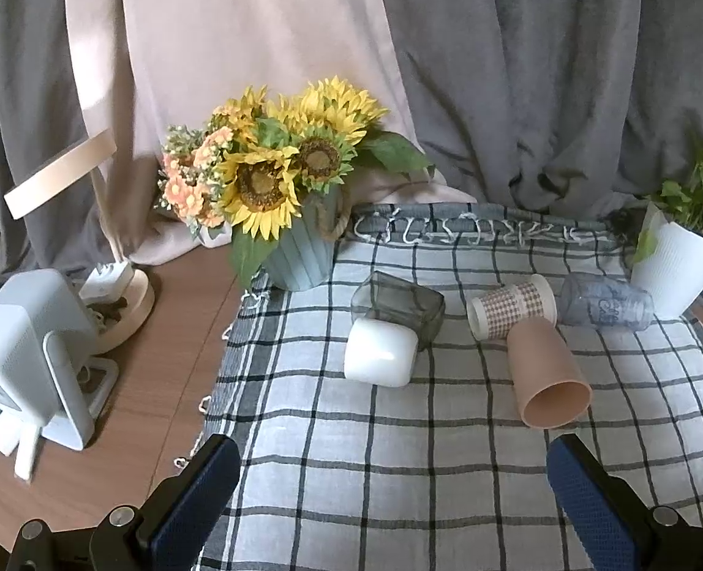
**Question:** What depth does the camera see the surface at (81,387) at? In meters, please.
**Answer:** Approximately 0.416 m.

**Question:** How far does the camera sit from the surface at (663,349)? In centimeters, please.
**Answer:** Maybe 37.1 cm.

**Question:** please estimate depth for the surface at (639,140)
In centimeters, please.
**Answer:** Maybe 44.6 cm.

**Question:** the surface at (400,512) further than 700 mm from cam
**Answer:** No.

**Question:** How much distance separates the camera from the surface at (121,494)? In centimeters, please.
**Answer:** The depth is 30.8 cm.

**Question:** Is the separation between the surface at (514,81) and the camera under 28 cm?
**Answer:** No.

